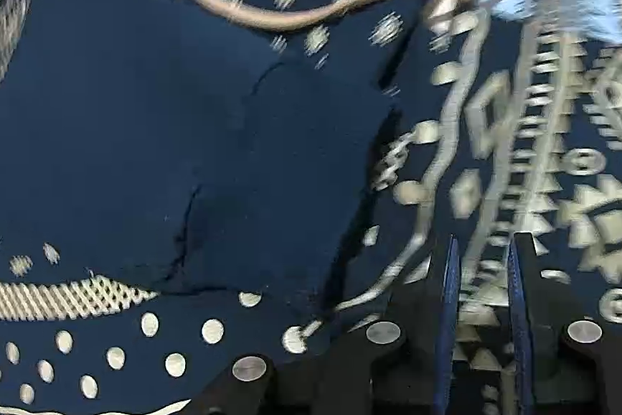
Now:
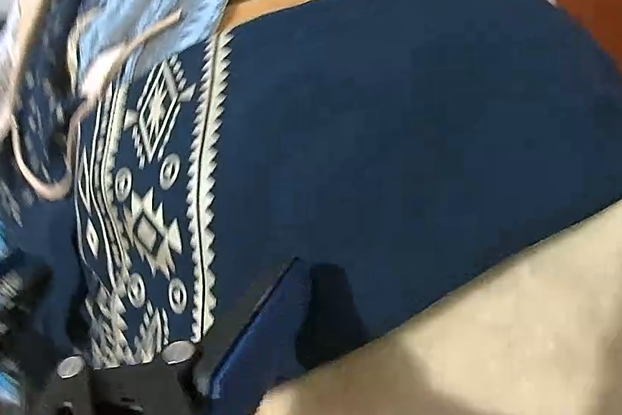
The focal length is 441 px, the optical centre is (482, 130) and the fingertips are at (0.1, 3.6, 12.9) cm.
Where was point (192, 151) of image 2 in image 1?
out of view
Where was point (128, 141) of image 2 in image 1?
[580, 109]
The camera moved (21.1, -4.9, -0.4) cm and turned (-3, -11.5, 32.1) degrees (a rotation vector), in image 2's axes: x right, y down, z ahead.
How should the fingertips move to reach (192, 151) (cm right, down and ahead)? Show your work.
In image 1: out of view, so can't triangulate
Estimated depth ≈ 14.1 cm
Right of the camera ≈ -11.0 cm
Down from the camera ≈ 0.8 cm
Offset = (right, down, depth) − fingertips = (-11.0, 0.8, 14.1) − (0.1, 3.6, 12.9) = (-11.1, -2.8, 1.2) cm
Is that point where the fingertips would close? no
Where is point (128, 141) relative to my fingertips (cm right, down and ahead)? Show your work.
In image 1: (580, 109)
Lens distortion: too large to triangulate
Estimated depth ≈ 14.9 cm
Right of the camera ≈ -15.8 cm
Down from the camera ≈ 0.5 cm
Offset = (right, down, depth) − fingertips = (-15.8, 0.5, 14.9) − (0.1, 3.6, 12.9) = (-15.9, -3.1, 2.0) cm
Is that point where the fingertips would close? no
